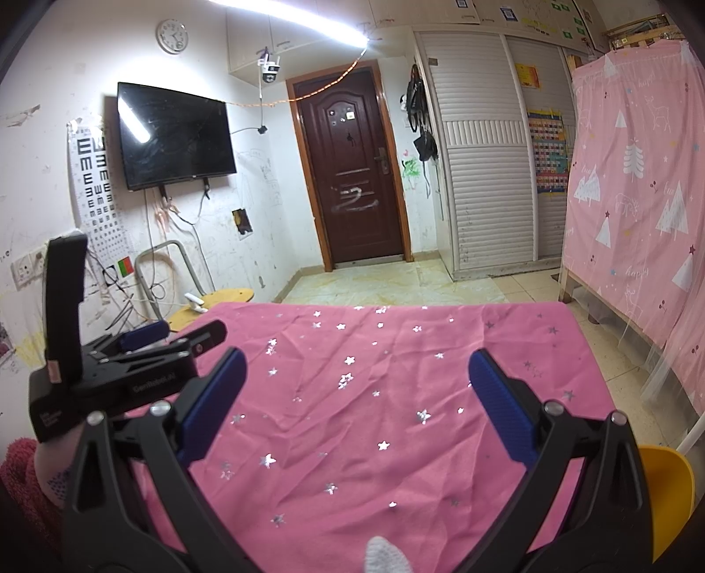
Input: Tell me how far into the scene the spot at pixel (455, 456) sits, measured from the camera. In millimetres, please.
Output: Somewhere near 148 mm.
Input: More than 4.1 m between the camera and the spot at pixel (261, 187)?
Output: No
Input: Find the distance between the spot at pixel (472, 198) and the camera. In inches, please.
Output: 71.4 in, roughly.
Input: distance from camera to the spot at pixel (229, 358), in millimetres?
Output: 95 mm from the camera.
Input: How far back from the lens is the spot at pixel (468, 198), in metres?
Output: Estimated at 1.816 m.
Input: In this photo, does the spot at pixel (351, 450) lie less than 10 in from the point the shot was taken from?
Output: Yes
